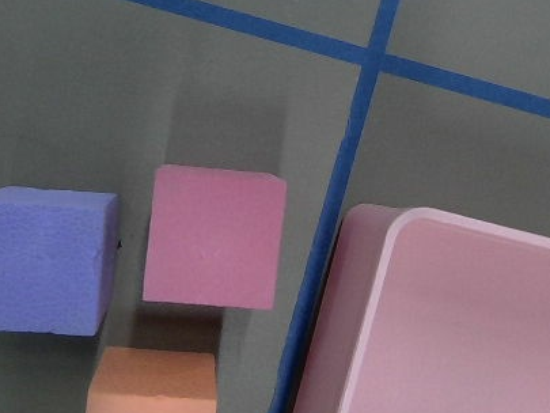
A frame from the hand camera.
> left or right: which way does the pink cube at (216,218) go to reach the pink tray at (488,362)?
right
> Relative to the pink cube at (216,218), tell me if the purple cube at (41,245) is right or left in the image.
left
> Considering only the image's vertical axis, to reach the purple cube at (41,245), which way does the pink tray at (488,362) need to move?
up
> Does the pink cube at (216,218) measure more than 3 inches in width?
no
